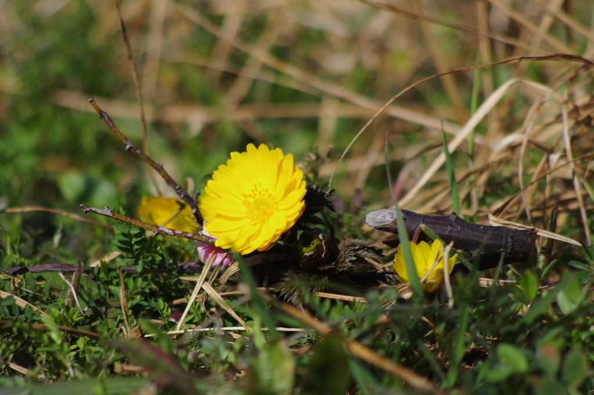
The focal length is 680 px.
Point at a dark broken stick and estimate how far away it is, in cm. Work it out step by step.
Location: (463, 235)
Edges: (368, 214), (529, 250)
Apparent span = √((529 − 368)² + (250 − 214)²) = 165 px
Physical span ≈ 5.8 cm
Distance from the camera = focal length × physical span / apparent span = 680 × 5.8 / 165 = 23.9 cm
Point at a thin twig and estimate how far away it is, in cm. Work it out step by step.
Location: (148, 225)
Edges: (80, 205), (213, 242)
Apparent span = √((213 − 80)² + (242 − 205)²) = 138 px
Physical span ≈ 4.8 cm
Distance from the camera = focal length × physical span / apparent span = 680 × 4.8 / 138 = 23.7 cm
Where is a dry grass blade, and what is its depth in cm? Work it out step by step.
Location: (573, 173)
Edges: (561, 107), (589, 245)
Apparent span = √((589 − 561)² + (245 − 107)²) = 141 px
Physical span ≈ 5.9 cm
Distance from the camera = focal length × physical span / apparent span = 680 × 5.9 / 141 = 28.5 cm
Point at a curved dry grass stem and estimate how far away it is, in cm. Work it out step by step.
Location: (368, 353)
Edges: (278, 303), (444, 394)
Apparent span = √((444 − 278)² + (394 − 303)²) = 189 px
Physical span ≈ 5.5 cm
Distance from the camera = focal length × physical span / apparent span = 680 × 5.5 / 189 = 19.8 cm
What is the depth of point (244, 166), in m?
0.246
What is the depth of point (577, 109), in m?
0.320
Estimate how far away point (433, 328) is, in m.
0.215
